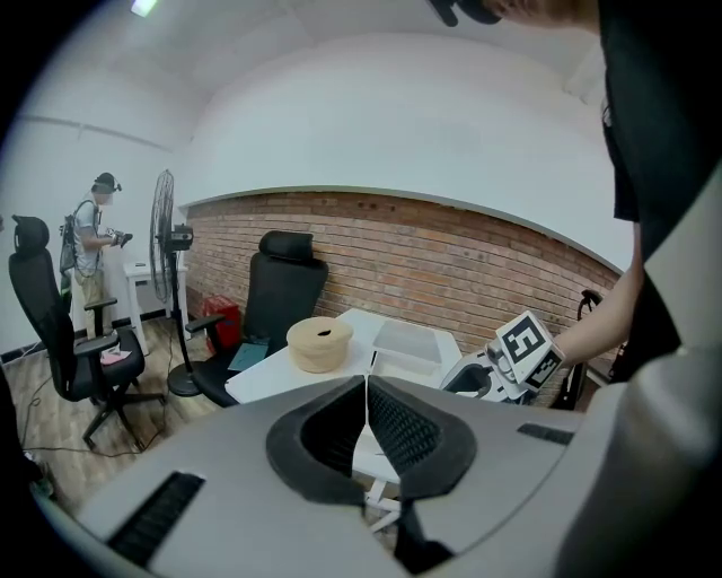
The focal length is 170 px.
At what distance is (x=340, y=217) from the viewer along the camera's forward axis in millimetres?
975

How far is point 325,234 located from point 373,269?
0.376 metres

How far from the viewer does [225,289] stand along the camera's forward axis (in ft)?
4.313

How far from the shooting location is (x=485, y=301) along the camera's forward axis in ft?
2.749

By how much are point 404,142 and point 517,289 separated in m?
1.006

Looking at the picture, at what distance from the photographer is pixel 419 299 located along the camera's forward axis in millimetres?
931

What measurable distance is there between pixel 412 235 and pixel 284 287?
78.0cm

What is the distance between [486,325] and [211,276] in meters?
2.295

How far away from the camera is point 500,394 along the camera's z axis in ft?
0.599

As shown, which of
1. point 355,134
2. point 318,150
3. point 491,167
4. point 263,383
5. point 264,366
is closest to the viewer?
point 263,383

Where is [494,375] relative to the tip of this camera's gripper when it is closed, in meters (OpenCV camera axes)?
(0.192, 0.076, 0.098)

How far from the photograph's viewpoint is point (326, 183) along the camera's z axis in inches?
32.85

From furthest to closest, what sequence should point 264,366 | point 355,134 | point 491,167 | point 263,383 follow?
point 355,134 → point 491,167 → point 264,366 → point 263,383

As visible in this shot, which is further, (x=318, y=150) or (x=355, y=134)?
(x=318, y=150)

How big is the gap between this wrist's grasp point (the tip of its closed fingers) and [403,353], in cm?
35.4

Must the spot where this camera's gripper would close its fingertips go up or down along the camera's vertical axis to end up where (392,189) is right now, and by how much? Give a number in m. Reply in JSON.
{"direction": "up", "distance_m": 0.559}

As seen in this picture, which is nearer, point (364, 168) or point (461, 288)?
point (364, 168)

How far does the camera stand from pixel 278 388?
0.336 metres

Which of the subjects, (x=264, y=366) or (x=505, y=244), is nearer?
(x=264, y=366)

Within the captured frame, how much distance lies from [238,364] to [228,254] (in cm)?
107.9

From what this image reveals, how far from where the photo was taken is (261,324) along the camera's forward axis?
0.936m

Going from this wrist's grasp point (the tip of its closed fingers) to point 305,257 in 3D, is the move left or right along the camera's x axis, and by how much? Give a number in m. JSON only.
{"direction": "left", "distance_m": 0.333}

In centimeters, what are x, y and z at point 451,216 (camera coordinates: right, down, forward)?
(47.7, -40.8, 82.2)

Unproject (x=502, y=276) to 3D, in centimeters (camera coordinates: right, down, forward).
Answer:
(77.2, -8.5, 79.5)

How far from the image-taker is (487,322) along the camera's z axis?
847 mm

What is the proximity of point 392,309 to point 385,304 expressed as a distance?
5.1cm

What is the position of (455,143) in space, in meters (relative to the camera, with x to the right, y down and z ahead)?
(0.455, -0.736, 0.631)
